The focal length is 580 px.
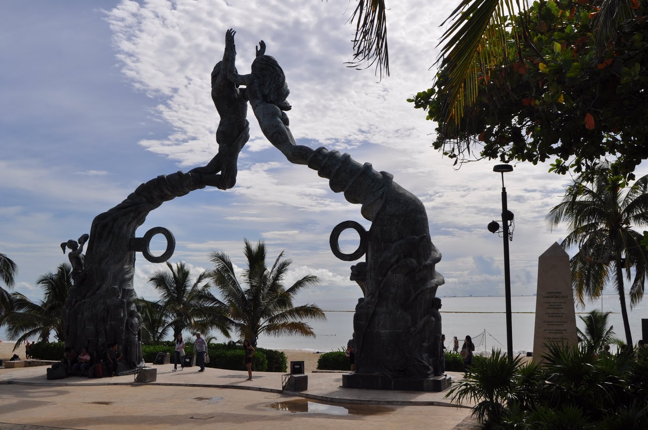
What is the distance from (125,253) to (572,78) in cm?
1446

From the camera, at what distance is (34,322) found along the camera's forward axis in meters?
26.1

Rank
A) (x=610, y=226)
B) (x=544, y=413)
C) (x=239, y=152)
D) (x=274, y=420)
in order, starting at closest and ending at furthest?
(x=544, y=413) → (x=274, y=420) → (x=239, y=152) → (x=610, y=226)

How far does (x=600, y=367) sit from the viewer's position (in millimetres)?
6359

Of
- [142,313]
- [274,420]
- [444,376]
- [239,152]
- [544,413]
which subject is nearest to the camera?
[544,413]

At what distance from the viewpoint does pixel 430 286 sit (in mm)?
12734

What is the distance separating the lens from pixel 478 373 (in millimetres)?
6805

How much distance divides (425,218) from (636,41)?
28.9 feet

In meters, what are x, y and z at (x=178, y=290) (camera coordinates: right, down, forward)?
(-6.91, 3.62, 27.55)

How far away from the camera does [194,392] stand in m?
13.1

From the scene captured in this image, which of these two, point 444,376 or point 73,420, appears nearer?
point 73,420

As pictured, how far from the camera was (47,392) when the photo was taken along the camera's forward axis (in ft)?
42.6

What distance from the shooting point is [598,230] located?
21578 mm

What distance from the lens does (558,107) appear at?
6605 millimetres

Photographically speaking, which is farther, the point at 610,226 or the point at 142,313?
the point at 142,313

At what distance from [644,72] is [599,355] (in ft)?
11.7

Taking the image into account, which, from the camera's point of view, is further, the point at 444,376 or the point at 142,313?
the point at 142,313

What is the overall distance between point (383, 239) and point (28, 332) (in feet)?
69.7

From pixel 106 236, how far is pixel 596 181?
1640 cm

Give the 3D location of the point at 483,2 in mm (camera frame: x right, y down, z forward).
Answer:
(1044, -1392, 3791)

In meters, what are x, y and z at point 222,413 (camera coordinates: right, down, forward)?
(-1.79, 3.50, 10.20)

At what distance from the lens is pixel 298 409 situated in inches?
415

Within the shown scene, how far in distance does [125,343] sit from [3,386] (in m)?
3.10
